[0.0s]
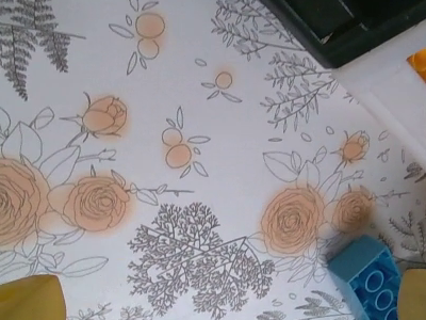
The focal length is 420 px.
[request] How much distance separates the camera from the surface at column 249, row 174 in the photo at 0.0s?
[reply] 8.5 inches.
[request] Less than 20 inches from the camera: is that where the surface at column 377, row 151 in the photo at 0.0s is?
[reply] Yes.
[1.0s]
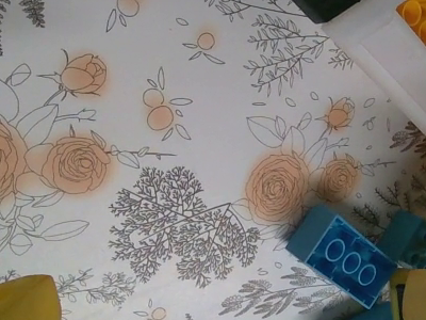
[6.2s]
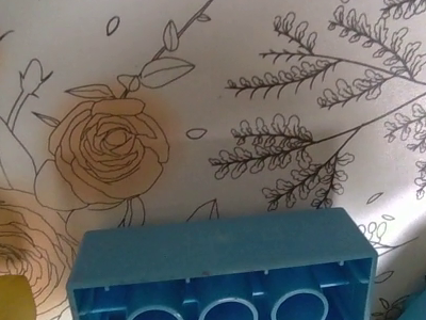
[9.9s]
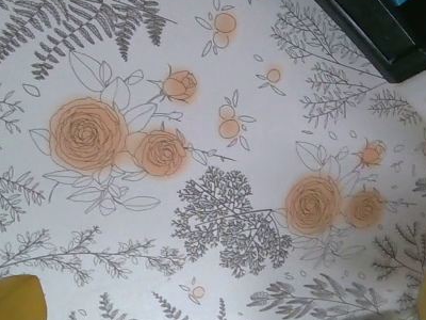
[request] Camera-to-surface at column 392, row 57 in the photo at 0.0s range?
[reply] 6.7 inches.
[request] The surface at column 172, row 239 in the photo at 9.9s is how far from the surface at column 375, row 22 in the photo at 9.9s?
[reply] 6.6 inches.
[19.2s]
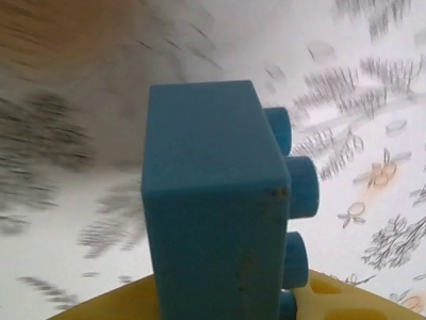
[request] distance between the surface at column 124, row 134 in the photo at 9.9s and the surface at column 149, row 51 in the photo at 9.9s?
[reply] 1.9 inches.
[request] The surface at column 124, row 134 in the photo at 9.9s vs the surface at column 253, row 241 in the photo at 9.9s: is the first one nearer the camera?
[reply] Yes.
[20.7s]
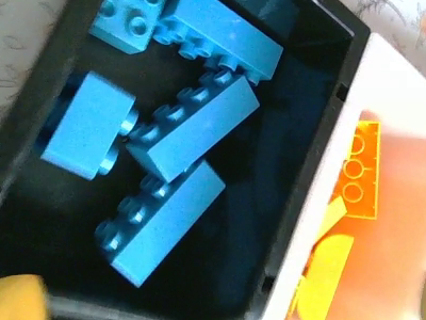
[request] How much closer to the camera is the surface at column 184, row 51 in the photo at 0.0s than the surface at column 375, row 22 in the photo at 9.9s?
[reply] 1.2 inches.
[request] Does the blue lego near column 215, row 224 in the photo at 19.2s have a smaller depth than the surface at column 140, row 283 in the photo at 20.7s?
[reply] Yes.
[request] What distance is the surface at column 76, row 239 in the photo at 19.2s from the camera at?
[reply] 4.7 inches.
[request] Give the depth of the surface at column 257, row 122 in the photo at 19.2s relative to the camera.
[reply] 2.5 inches.
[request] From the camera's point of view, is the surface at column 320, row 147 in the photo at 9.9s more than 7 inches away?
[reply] Yes.
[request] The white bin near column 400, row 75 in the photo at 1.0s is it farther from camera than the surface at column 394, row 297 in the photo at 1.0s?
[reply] No.
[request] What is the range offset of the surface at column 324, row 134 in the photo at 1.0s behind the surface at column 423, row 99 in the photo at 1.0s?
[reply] 1.4 inches.
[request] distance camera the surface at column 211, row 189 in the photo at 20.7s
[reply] 8.1 inches.
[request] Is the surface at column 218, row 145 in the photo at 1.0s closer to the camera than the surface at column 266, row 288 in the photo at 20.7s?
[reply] No.
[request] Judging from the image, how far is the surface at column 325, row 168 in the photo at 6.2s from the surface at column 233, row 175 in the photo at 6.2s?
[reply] 0.9 inches.
